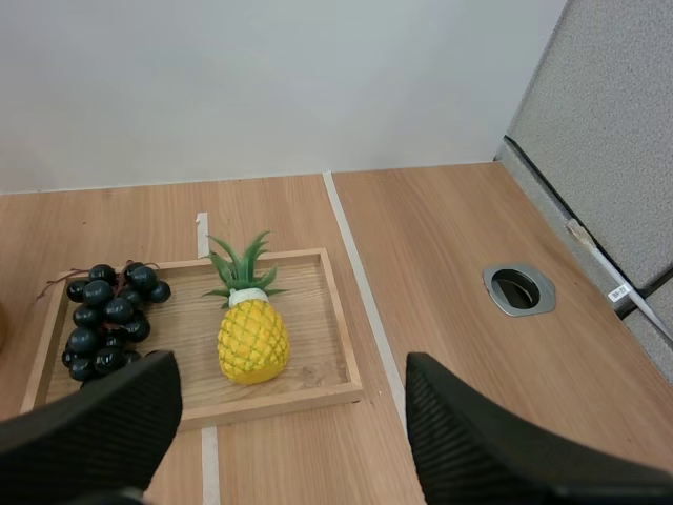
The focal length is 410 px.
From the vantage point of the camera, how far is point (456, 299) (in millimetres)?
439

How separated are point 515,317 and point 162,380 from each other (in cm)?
40.3

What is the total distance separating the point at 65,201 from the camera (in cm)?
48.0

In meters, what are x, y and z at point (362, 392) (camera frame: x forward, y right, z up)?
(0.346, 0.020, -0.116)

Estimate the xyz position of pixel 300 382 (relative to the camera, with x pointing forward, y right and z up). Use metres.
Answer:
(0.358, -0.034, -0.111)

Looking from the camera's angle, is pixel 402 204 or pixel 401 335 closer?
pixel 401 335

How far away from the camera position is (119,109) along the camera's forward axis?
0.433 metres

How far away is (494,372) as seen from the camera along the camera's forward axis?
1.273 ft

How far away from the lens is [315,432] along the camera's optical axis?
33.9cm

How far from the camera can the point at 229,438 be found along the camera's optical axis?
0.330 meters

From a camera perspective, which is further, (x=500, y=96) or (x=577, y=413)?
(x=500, y=96)

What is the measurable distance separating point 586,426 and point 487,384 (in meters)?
0.091

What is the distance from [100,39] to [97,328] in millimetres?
269

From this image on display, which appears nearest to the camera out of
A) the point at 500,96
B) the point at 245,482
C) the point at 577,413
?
the point at 245,482

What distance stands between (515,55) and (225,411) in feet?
1.663

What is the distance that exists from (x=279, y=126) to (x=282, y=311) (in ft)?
0.756

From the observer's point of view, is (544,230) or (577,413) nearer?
(577,413)

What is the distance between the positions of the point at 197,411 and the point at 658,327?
1.444 feet

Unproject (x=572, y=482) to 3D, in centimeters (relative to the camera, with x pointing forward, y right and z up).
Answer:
(5.3, 3.1, -3.0)

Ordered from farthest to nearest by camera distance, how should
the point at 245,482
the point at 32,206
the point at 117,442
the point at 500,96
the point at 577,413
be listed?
the point at 500,96 > the point at 32,206 > the point at 577,413 > the point at 245,482 > the point at 117,442

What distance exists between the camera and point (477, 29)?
0.455 metres

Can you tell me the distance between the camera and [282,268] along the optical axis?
17.08 inches

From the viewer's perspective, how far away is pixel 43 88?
40.1 cm
